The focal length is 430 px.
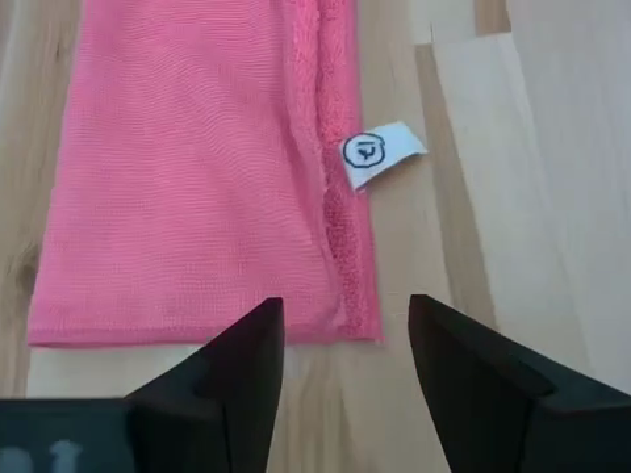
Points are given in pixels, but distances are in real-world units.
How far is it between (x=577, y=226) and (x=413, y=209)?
0.200ft

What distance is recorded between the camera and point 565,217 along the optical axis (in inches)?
6.46

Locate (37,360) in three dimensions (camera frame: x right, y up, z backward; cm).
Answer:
(-12.0, -5.4, -17.9)

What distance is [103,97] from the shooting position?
8.34 inches

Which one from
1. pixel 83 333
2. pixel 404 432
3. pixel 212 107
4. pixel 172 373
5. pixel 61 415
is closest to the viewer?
pixel 61 415

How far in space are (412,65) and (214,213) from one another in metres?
0.11

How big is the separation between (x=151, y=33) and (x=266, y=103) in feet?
0.26

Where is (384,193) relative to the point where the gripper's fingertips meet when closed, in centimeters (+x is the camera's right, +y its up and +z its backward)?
(2.1, 3.8, -6.8)

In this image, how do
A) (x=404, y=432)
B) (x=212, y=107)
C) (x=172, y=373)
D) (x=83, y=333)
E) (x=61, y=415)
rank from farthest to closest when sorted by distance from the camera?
(x=212, y=107) > (x=83, y=333) > (x=404, y=432) > (x=172, y=373) > (x=61, y=415)

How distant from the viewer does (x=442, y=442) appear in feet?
0.28

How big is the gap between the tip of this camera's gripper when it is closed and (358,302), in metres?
0.06

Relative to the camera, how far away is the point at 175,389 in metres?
0.06

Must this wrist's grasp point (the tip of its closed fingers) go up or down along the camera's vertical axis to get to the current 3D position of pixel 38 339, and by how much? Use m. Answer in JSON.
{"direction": "down", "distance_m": 0.024}

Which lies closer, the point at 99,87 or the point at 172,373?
the point at 172,373

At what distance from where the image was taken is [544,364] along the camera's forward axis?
68 millimetres

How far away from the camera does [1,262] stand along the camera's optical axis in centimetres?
19.5

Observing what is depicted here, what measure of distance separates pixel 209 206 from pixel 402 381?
10.7 cm

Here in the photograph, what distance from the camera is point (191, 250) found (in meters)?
0.18

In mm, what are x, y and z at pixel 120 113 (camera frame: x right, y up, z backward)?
(-96, 61, -207)

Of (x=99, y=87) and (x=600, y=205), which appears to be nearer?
(x=600, y=205)

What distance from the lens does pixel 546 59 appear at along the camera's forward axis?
18.3 centimetres

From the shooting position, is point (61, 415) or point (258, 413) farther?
point (258, 413)

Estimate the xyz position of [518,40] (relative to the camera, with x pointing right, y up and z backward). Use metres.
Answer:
(0.089, 0.086, -0.188)

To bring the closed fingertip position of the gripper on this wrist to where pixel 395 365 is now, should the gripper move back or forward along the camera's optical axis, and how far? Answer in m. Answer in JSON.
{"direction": "forward", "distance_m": 0.049}

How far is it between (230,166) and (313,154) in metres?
0.04

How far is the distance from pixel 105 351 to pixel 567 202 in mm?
196

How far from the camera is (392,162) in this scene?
17.3 cm
